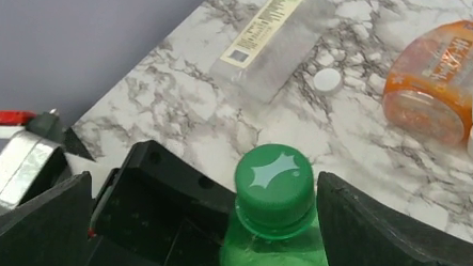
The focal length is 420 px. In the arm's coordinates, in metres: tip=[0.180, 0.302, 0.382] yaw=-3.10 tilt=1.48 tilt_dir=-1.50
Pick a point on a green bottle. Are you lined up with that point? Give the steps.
Green bottle: at (273, 260)
Where the gripper would land if it went straight down: (252, 236)
Error right in the picture ≈ 0.008 m
Error up in the picture ≈ -0.010 m
Picture right, in the arm's axes = (cos(yaw), sin(yaw)) = (cos(-3.10), sin(-3.10)) = (-0.999, -0.042)
Picture up, in the arm's axes = (-sin(yaw), cos(yaw)) = (0.042, -0.999)
Move = error right · picture right + error up · picture up = 0.008 · (-0.999, -0.042) + (-0.010) · (0.042, -0.999) = (-0.008, 0.010) m
Goal = tip + move = (0.180, 0.302) + (-0.008, 0.010) = (0.172, 0.312) m
Length of the move = √((-0.008)² + 0.010²) = 0.013 m
Lined up (within 0.02 m)? 0.013 < 0.02, so yes
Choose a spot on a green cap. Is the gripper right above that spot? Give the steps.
Green cap: at (273, 174)
Where the gripper would land if it went straight down: (252, 236)
Error right in the picture ≈ 0.023 m
Error up in the picture ≈ 0.004 m
Picture right, in the arm's axes = (cos(yaw), sin(yaw)) = (cos(-3.10), sin(-3.10)) = (-0.999, -0.042)
Picture up, in the arm's axes = (-sin(yaw), cos(yaw)) = (0.042, -0.999)
Move = error right · picture right + error up · picture up = 0.023 · (-0.999, -0.042) + 0.004 · (0.042, -0.999) = (-0.023, -0.005) m
Goal = tip + move = (0.180, 0.302) + (-0.023, -0.005) = (0.157, 0.297) m
Length of the move = √((-0.023)² + (-0.005)²) = 0.024 m
Lined up (within 0.02 m)? 0.024 ≥ 0.02, so no
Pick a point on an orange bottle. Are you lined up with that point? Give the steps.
Orange bottle: at (430, 79)
Where the gripper would land if it went straight down: (252, 236)
Error right in the picture ≈ 0.146 m
Error up in the picture ≈ 0.249 m
Picture right, in the arm's axes = (cos(yaw), sin(yaw)) = (cos(-3.10), sin(-3.10)) = (-0.999, -0.042)
Picture up, in the arm's axes = (-sin(yaw), cos(yaw)) = (0.042, -0.999)
Move = error right · picture right + error up · picture up = 0.146 · (-0.999, -0.042) + 0.249 · (0.042, -0.999) = (-0.135, -0.255) m
Goal = tip + move = (0.180, 0.302) + (-0.135, -0.255) = (0.045, 0.047) m
Length of the move = √((-0.135)² + (-0.255)²) = 0.289 m
Lined up (within 0.02 m)? 0.289 ≥ 0.02, so no
